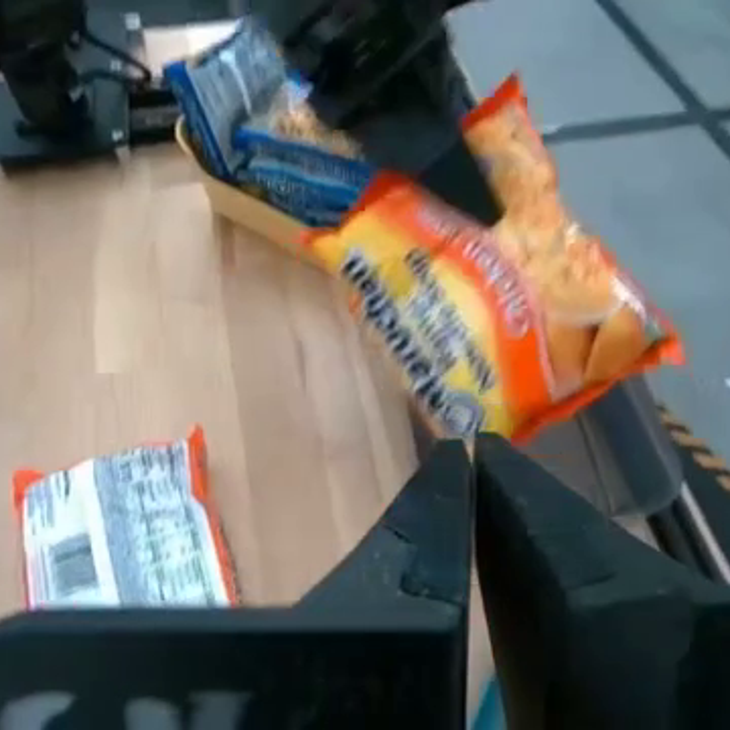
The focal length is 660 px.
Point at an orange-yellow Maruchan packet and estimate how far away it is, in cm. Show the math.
Position in the image: (485, 351)
Edges: (402, 176), (565, 416)
Apparent size = √((565 - 402)² + (416 - 176)²) = 290 px
Actual size ≈ 12.3 cm
Depth = focal length · actual size / apparent size = 660 · 12.3 / 290 = 28.0 cm
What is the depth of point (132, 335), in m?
0.486
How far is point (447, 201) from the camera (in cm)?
27.7
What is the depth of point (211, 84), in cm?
47.1
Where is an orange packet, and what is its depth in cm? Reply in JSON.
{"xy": [120, 528], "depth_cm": 36.5}
